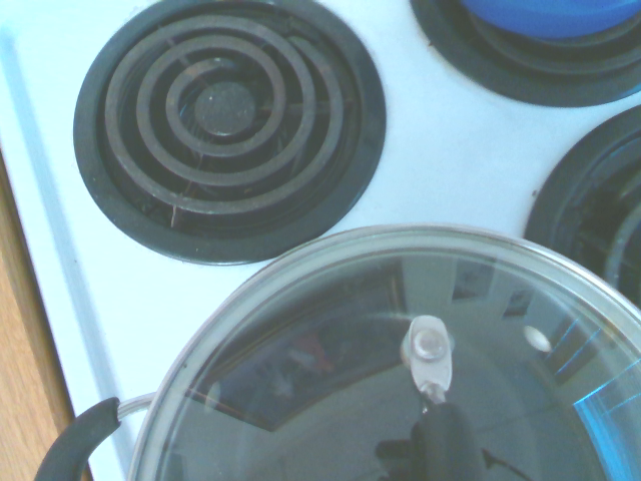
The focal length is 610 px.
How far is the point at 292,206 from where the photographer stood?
34.2 cm

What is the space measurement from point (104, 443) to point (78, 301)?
7.6cm

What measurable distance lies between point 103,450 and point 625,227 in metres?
0.29

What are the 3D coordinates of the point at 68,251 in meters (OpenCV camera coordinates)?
(-0.140, 0.009, 0.338)

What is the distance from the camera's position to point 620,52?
0.36m

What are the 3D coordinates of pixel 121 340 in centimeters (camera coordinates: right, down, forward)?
(-10.7, 5.6, 32.7)

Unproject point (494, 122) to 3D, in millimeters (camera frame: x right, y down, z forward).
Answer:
(102, -66, 359)

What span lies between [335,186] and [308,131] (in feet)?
0.11

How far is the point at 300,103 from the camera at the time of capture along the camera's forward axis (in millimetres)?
354

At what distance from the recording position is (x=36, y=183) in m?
0.35

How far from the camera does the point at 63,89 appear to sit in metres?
0.37

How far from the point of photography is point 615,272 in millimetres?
316

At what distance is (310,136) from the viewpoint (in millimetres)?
351

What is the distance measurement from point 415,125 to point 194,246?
14.6 centimetres

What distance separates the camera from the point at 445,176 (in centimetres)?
35.1

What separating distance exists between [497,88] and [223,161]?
0.546ft

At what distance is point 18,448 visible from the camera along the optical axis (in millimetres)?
299

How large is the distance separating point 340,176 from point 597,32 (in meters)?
0.17
